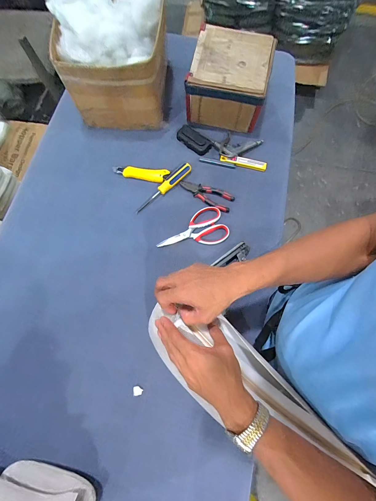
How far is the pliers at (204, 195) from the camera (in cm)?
62.6
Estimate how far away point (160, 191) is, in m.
0.616
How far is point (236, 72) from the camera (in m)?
0.585
